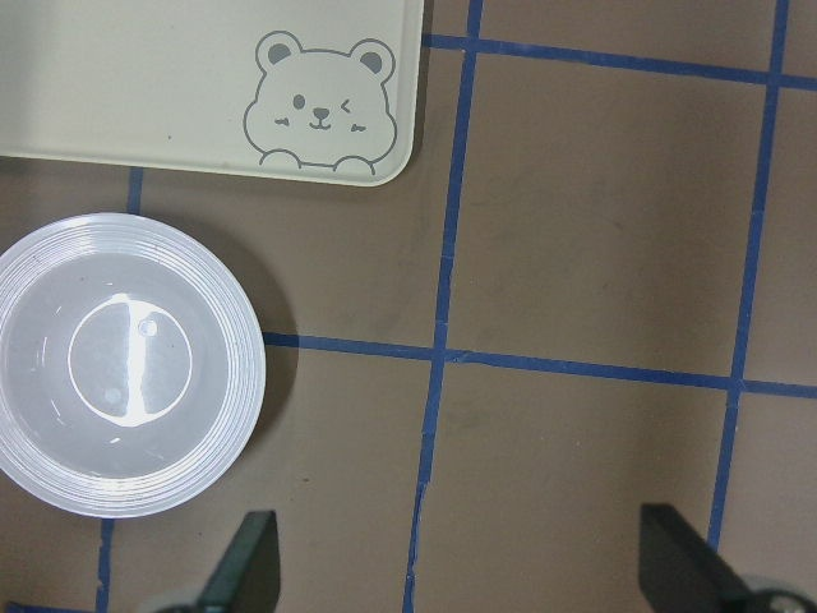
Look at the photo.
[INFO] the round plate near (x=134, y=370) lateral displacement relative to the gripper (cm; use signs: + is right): -22.6
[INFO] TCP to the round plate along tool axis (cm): 29.6
